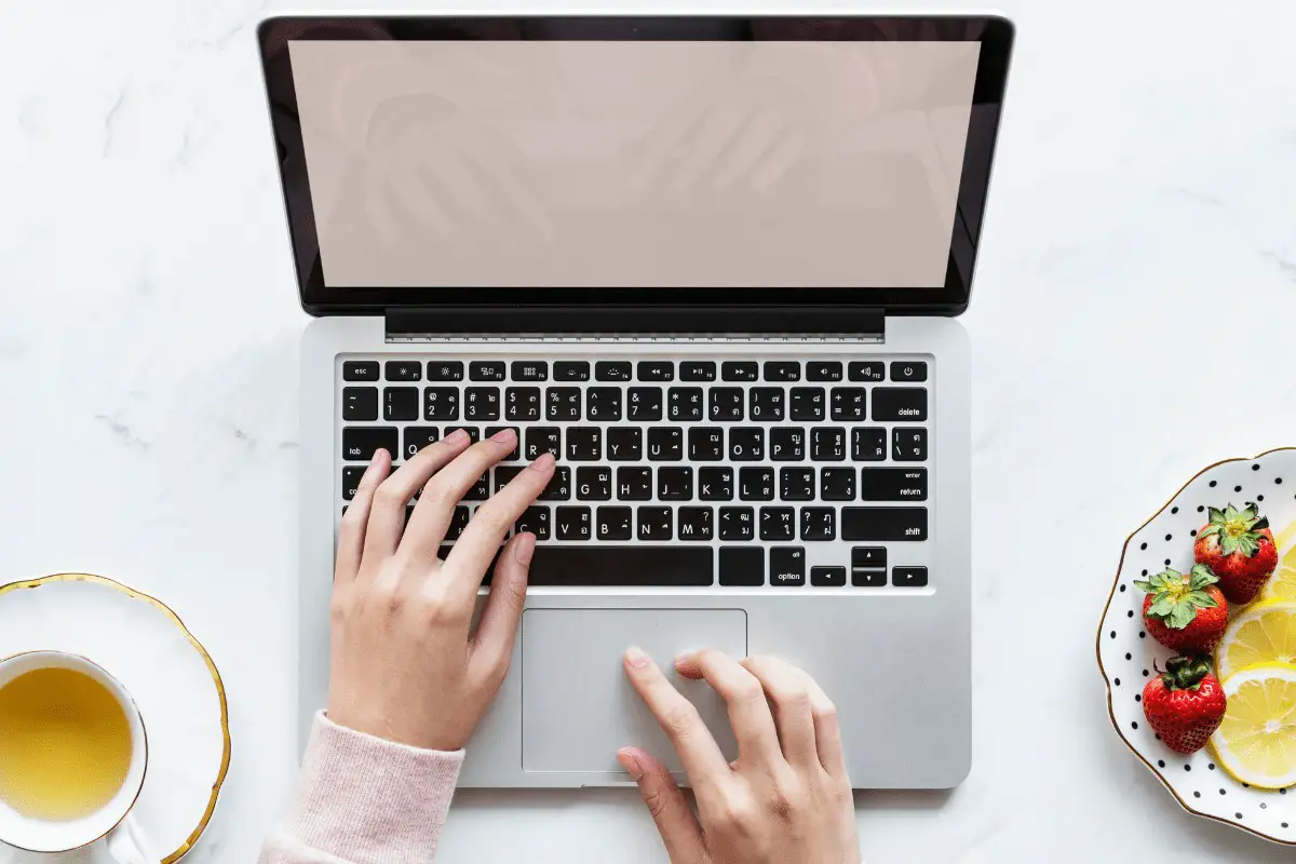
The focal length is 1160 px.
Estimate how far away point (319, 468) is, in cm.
53.7
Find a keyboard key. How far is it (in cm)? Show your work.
Location: (622, 565)
Edge pixels: (530, 565), (714, 566)
Apparent span = √((714 − 530)² + (566 − 565)²) = 184 px
True span ≈ 8.6 cm
Distance = focal length × true span ÷ apparent span = 1160 × 8.6 ÷ 184 = 54.2 cm
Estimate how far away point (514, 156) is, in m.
0.498
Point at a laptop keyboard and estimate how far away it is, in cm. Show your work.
Location: (679, 463)
Edge pixels: (342, 422), (928, 489)
Apparent span = √((928 − 342)² + (489 − 422)²) = 590 px
True span ≈ 27.5 cm
Distance = focal length × true span ÷ apparent span = 1160 × 27.5 ÷ 590 = 54.1 cm
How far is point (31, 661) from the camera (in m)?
0.531
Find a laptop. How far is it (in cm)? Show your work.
Location: (659, 348)
Edge pixels: (435, 21), (954, 783)
Apparent span = √((954 − 435)² + (783 − 21)²) = 922 px
True span ≈ 42.9 cm
Distance = focal length × true span ÷ apparent span = 1160 × 42.9 ÷ 922 = 54.0 cm
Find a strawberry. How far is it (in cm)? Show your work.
Location: (1238, 551)
Edge pixels: (1227, 507), (1250, 602)
Apparent span = √((1250 − 1227)² + (602 − 507)²) = 98 px
True span ≈ 4.5 cm
Distance = focal length × true span ÷ apparent span = 1160 × 4.5 ÷ 98 = 53.3 cm
